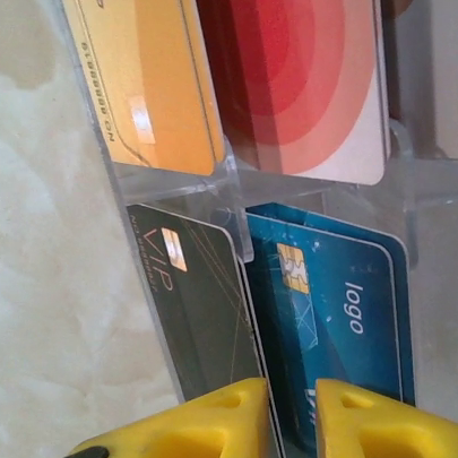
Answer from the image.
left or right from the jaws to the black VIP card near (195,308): left
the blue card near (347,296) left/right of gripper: right
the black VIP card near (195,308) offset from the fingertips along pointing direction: 2.2 centimeters
